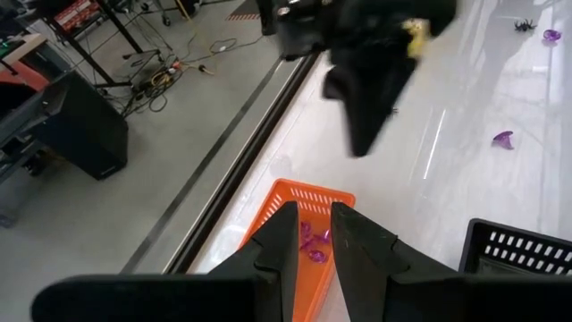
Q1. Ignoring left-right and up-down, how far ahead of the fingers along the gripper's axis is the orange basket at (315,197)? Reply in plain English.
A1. The orange basket is 24.0 cm ahead.

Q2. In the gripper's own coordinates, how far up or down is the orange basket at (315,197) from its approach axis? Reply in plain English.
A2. Move the gripper 11.2 cm down.

